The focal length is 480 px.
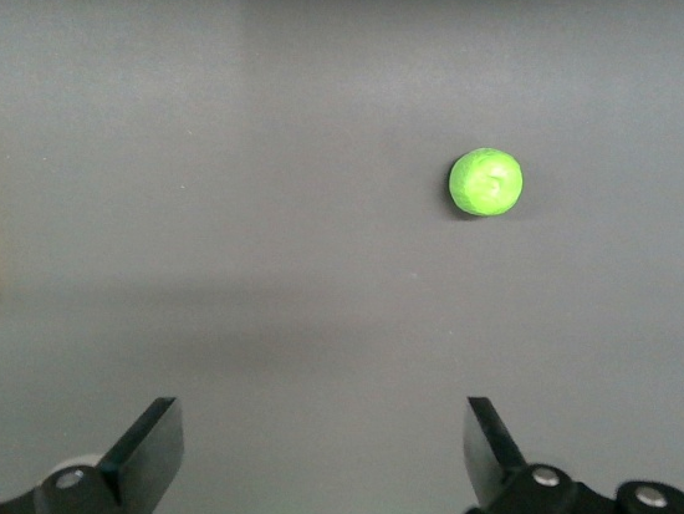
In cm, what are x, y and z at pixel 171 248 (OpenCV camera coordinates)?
(-20.4, -1.1, 57.4)

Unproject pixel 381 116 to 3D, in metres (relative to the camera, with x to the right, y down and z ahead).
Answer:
(0.044, -0.158, 0.536)

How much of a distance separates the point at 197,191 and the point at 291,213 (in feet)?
0.370

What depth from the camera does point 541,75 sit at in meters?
0.523

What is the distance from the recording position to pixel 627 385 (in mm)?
600

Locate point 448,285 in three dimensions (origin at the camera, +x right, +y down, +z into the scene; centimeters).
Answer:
(12.7, 3.4, 57.7)

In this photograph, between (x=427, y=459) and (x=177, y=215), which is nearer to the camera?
(x=177, y=215)

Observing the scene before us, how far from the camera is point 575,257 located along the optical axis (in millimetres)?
566

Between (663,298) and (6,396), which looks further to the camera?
(6,396)

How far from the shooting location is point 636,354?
0.591 meters

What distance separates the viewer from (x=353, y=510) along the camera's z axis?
25.46 inches

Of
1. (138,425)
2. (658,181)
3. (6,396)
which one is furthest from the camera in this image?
(6,396)

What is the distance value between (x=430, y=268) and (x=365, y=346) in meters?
0.126

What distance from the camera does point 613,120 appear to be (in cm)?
53.1

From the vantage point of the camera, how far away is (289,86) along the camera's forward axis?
0.531 m

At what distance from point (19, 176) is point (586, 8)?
668 millimetres

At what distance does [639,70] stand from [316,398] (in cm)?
53.6

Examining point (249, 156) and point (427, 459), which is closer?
point (249, 156)

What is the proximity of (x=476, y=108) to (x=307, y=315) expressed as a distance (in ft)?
1.017

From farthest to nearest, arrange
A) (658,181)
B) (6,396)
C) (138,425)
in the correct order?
(6,396), (658,181), (138,425)

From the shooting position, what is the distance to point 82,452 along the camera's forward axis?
0.637m

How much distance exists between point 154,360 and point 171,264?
0.417 feet

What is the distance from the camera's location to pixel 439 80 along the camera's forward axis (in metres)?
0.526
